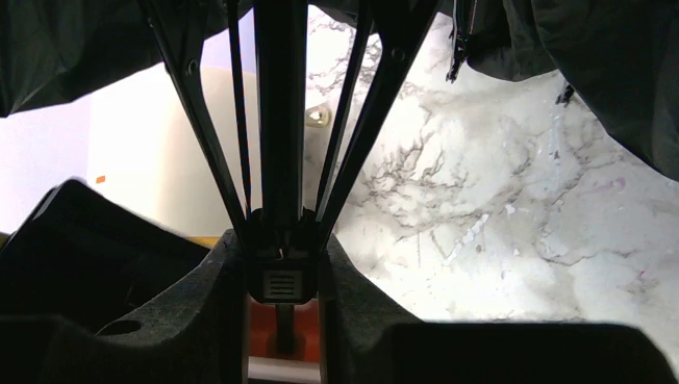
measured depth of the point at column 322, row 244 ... 11.7 centimeters
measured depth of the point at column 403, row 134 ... 40.3 centimeters
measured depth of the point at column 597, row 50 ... 15.4 centimeters
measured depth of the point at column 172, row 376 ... 5.5 centimeters
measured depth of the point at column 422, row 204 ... 38.0 centimeters
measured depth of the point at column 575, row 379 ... 3.3 centimeters
